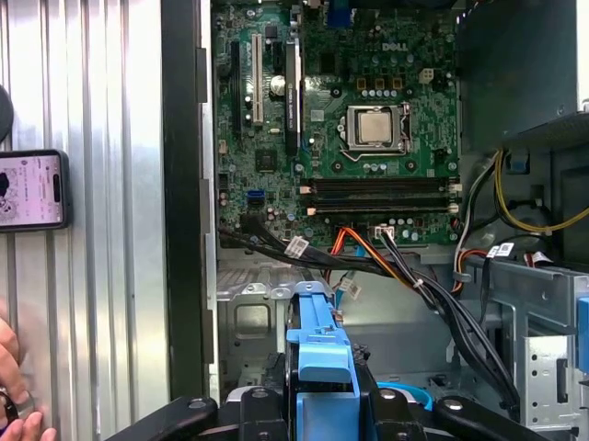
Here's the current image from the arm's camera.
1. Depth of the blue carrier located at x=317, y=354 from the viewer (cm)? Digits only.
11.4
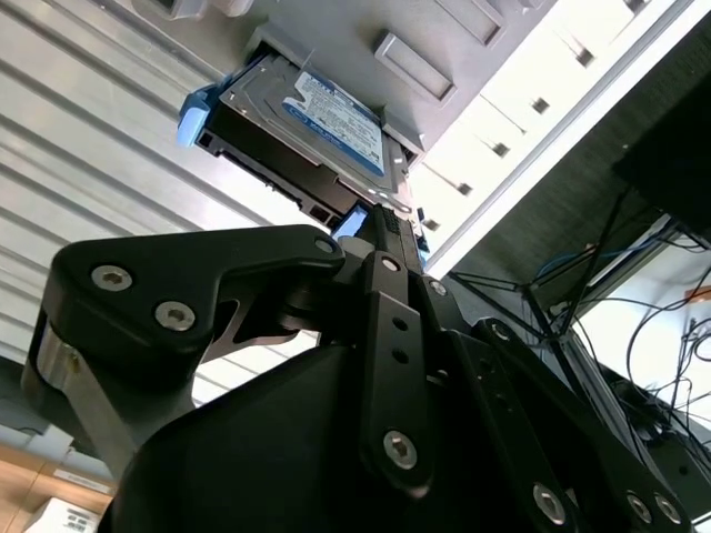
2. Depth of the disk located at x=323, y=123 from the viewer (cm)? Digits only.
21.5
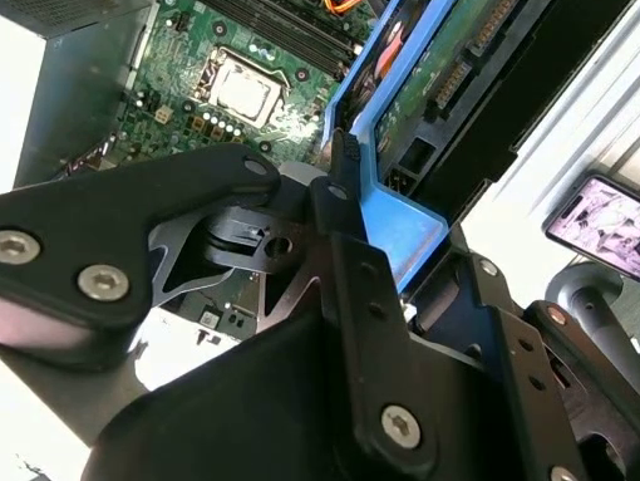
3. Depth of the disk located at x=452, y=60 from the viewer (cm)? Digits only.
11.9
